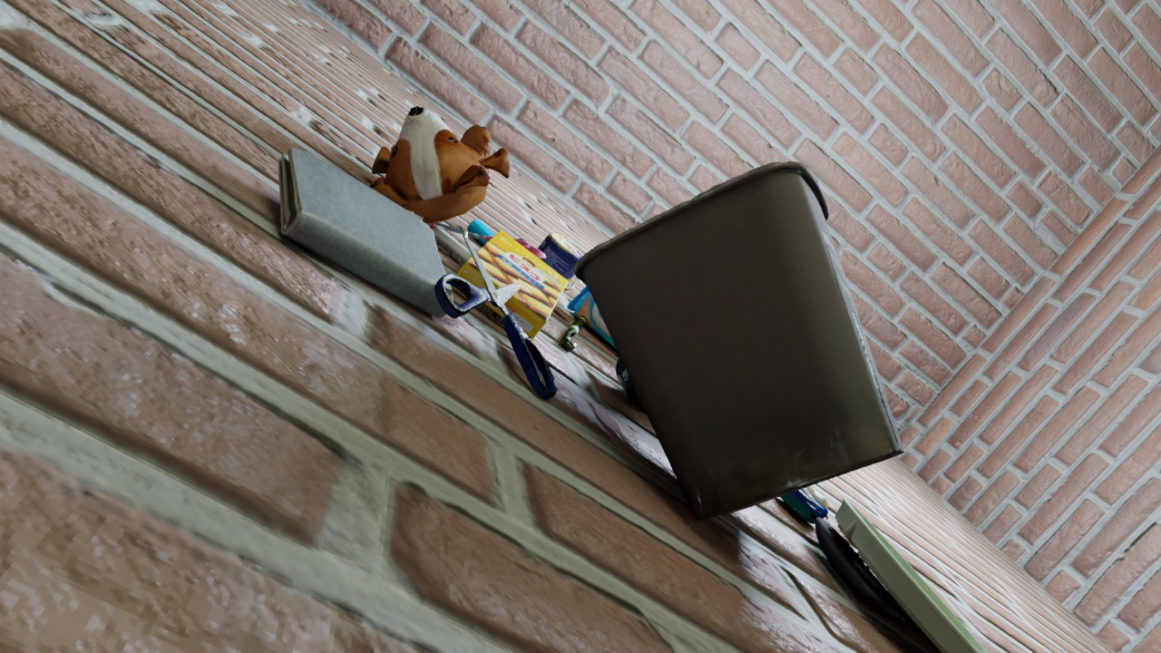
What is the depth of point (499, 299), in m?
0.631
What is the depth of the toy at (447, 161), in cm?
86.0
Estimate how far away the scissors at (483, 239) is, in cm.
88.5
